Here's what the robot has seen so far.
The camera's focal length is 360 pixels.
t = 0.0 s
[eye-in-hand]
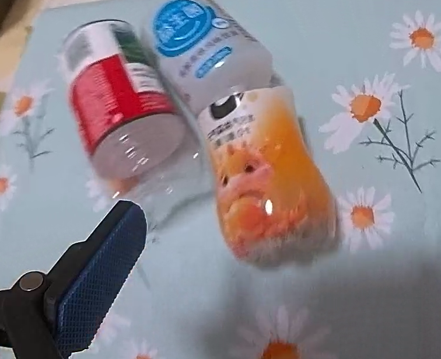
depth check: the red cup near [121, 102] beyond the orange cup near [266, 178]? Yes
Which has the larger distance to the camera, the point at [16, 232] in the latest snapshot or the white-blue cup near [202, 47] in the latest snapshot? The point at [16, 232] in the latest snapshot
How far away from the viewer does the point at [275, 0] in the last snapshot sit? Roughly 25.8 centimeters
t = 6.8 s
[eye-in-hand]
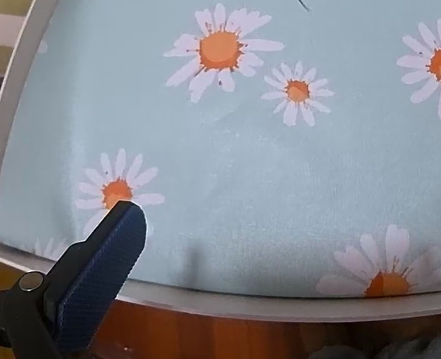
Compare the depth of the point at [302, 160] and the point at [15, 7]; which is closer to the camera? The point at [302, 160]
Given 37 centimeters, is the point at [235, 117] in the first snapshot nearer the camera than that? Yes
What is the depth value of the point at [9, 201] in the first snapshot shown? Roughly 27.1 centimeters
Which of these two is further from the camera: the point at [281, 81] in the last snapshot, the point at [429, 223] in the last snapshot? The point at [281, 81] in the last snapshot
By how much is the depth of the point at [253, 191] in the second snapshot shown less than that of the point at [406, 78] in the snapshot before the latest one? 4.0 centimeters
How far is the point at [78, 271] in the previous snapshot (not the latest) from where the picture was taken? Roughly 8.8 centimeters
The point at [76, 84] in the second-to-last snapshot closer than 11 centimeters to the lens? No
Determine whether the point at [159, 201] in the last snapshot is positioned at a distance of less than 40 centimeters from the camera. Yes
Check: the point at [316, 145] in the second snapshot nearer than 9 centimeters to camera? No
